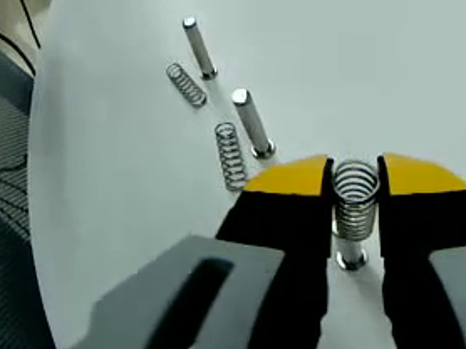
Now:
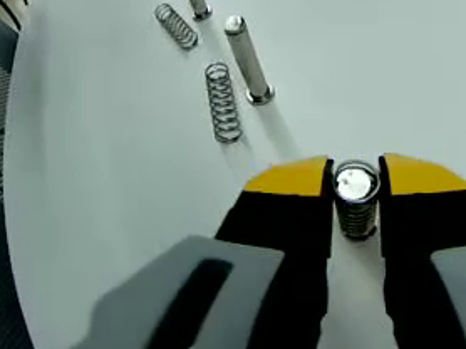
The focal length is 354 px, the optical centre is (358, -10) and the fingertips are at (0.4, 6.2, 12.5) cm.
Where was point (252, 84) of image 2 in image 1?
[256, 142]
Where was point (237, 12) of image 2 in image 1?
[242, 85]
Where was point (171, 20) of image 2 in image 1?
[182, 80]
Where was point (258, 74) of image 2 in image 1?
[262, 134]
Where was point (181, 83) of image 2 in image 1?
[192, 136]
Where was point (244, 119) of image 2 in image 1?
[249, 171]
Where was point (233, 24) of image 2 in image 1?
[240, 96]
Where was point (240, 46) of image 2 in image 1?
[246, 113]
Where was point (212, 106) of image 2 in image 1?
[222, 160]
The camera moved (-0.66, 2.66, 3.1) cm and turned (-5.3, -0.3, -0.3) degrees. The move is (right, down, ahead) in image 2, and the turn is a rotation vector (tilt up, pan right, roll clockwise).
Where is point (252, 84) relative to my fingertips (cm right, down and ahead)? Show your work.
Same point in image 1: (256, 142)
Lens distortion: too large to triangulate
Depth by eye ≈ 18.6 cm
Right of the camera ≈ -5.9 cm
Down from the camera ≈ 5.2 cm
From the fingertips = (right, down, depth) − fingertips = (-5.9, 5.2, 18.6) − (0.4, 6.2, 12.5) = (-6.3, -1.0, 6.1) cm
Would the fingertips close on that exact spot? no
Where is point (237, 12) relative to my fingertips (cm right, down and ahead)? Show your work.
Same point in image 1: (242, 85)
Lens distortion: too large to triangulate
Depth by eye ≈ 26.2 cm
Right of the camera ≈ -9.3 cm
Down from the camera ≈ 1.7 cm
From the fingertips = (right, down, depth) − fingertips = (-9.3, 1.7, 26.2) − (0.4, 6.2, 12.5) = (-9.7, -4.5, 13.7) cm
Would the fingertips close on that exact spot? no
